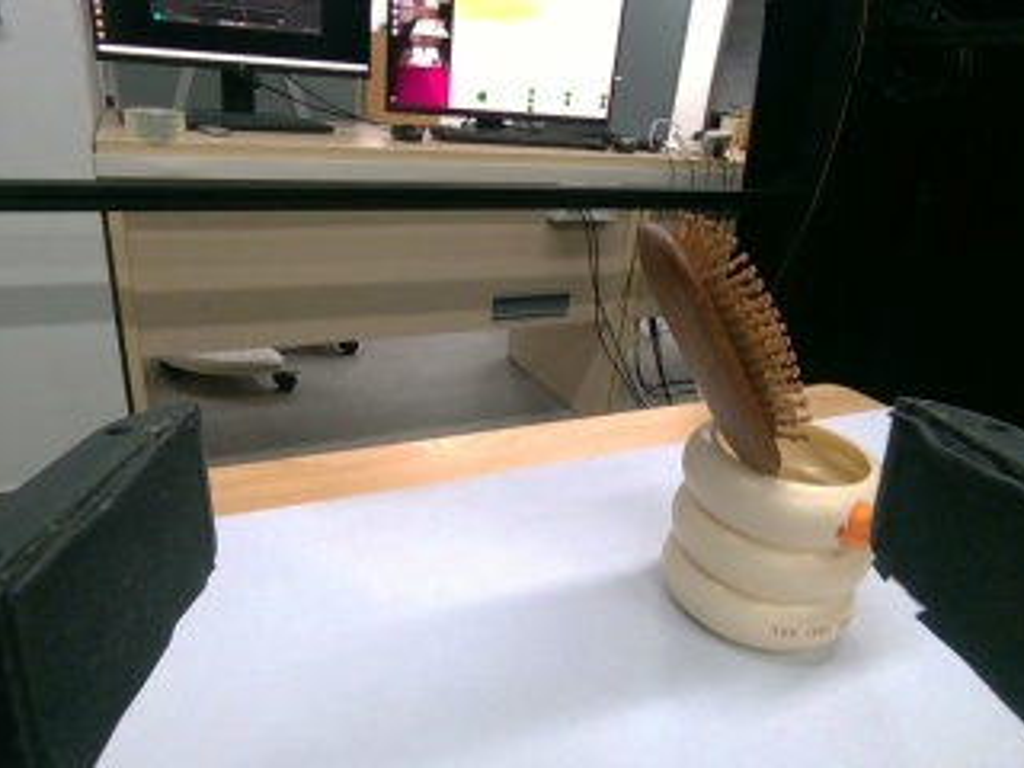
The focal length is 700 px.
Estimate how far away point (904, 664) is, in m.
0.36
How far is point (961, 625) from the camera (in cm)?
7.9
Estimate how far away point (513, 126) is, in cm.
181.3
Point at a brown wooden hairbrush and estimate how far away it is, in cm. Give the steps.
Position in the image: (718, 312)
Edge pixels: (678, 225), (779, 436)
Span in the image = √((779 − 678)² + (436 − 225)²) = 234 px
Physical span ≈ 10.7 cm
Distance from the camera = focal length × physical span / span in the image = 700 × 10.7 / 234 = 32.0 cm
